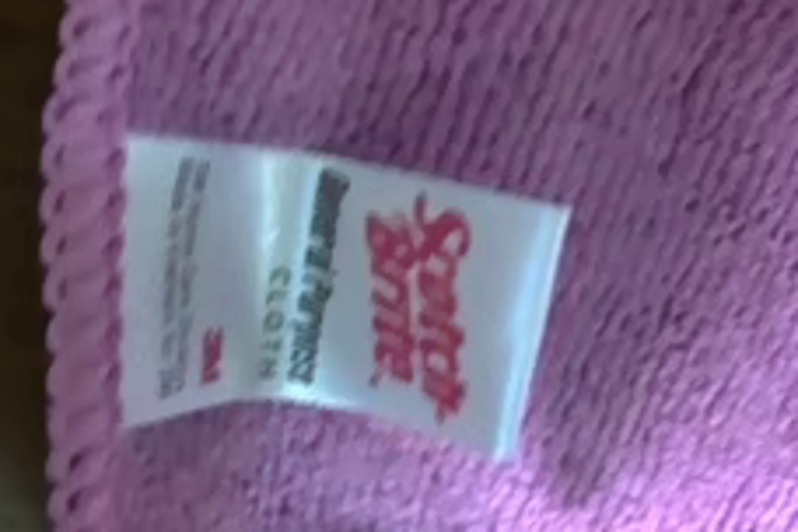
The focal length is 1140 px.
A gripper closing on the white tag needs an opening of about 20 millimeters.
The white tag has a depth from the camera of 92 millimeters.
